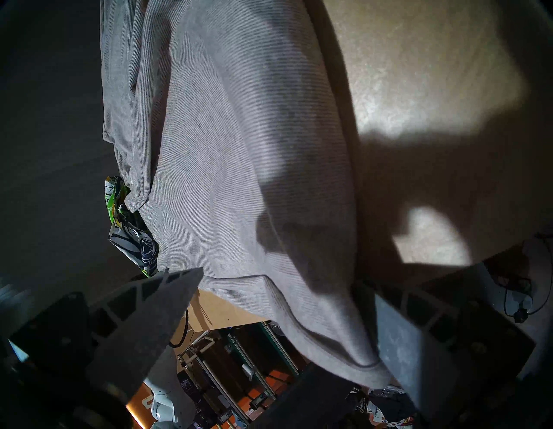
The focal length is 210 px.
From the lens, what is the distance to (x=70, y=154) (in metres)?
0.951

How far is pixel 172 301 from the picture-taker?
8.1 cm

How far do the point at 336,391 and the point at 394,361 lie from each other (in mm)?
505

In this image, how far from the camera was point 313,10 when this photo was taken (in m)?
0.070

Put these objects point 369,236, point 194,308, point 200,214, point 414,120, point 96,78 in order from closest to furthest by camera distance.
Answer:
point 414,120, point 369,236, point 200,214, point 194,308, point 96,78

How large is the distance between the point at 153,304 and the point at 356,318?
0.078 meters

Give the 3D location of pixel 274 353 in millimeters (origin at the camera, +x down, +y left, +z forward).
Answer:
(1302, -8, 1848)

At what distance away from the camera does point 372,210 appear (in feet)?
0.295

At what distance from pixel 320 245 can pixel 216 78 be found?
0.112 meters

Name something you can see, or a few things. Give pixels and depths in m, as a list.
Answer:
- leaf-print shorts (131,236): 0.412 m

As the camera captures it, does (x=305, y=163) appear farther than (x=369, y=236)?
No

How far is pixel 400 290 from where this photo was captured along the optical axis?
7.7cm

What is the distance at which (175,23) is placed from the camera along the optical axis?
0.112 m

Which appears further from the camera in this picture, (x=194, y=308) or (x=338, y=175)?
(x=194, y=308)

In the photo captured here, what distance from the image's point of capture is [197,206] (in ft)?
0.668

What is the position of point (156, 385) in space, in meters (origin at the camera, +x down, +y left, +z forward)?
(0.423, 0.287, 0.430)

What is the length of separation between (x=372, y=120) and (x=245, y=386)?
219.7 centimetres

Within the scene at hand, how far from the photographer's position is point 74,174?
106.8 cm
